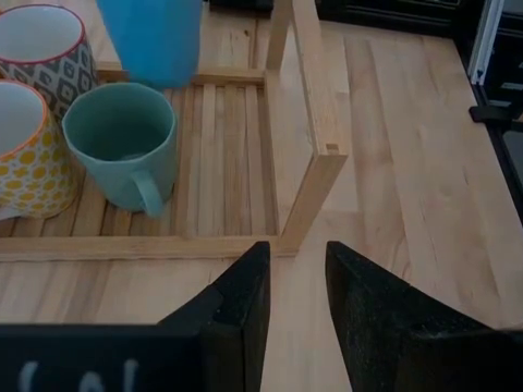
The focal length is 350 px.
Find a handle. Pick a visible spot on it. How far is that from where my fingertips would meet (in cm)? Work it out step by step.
Where the fingertips would meet: pixel (304, 261), depth: about 11.0 cm
Handle: pixel (142, 178), depth: about 28.0 cm
Ahead = object depth - fingertip depth = 28.0 - 11.0 = 17.0 cm
Right of the fingertips: about -11.3 cm
Down from the fingertips: about -3.6 cm
Distance = sqrt(ahead^2 + right^2 + down^2) = sqrt(17.0^2 + (-11.3)^2 + (-3.6)^2) = 20.7 cm
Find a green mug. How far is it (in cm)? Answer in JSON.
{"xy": [120, 121], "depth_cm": 33.3}
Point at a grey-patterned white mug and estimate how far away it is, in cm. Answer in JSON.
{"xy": [33, 37], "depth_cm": 31.7}
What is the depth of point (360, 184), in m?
0.42
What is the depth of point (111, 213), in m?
0.35
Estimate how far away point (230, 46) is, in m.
0.51
